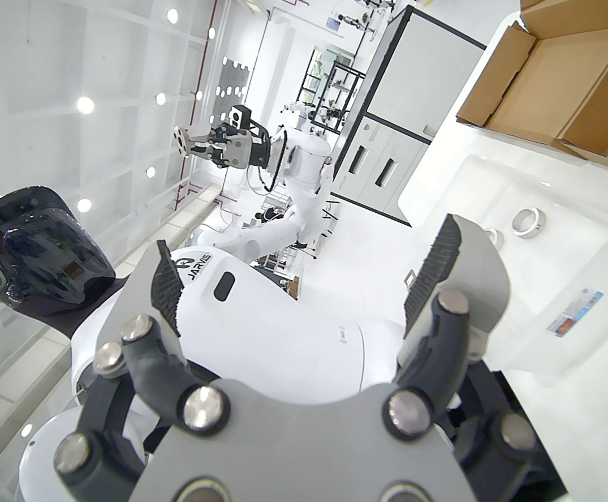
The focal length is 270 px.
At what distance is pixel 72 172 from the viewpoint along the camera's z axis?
3.739 m

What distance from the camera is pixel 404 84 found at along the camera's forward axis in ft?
3.002

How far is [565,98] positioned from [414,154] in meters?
0.684

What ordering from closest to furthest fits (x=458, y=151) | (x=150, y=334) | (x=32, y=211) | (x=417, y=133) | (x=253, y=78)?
1. (x=150, y=334)
2. (x=32, y=211)
3. (x=458, y=151)
4. (x=417, y=133)
5. (x=253, y=78)

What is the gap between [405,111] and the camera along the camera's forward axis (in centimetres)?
96.5

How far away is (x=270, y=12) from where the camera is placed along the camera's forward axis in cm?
527.5

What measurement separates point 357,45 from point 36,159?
19.342ft

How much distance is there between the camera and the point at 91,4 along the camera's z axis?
284.5 cm

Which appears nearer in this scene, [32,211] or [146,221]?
[32,211]

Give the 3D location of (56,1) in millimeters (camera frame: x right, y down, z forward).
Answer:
(-2714, -2697, 2512)

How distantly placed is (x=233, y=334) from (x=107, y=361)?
1.133ft

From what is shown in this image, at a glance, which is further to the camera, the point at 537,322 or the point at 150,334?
the point at 537,322

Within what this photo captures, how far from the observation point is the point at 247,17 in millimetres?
5324

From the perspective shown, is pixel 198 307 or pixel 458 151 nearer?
pixel 198 307

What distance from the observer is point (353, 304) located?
3.142 metres

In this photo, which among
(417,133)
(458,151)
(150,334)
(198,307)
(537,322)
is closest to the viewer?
(150,334)

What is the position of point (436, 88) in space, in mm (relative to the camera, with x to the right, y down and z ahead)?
(480, -591, 918)

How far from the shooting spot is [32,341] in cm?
406.8

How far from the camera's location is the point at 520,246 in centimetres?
40.4

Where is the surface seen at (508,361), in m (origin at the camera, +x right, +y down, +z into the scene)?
(0.210, 0.116, 0.278)

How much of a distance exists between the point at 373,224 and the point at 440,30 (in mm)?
2537

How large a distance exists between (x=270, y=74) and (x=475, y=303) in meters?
6.973

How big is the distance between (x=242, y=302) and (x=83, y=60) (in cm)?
458.0
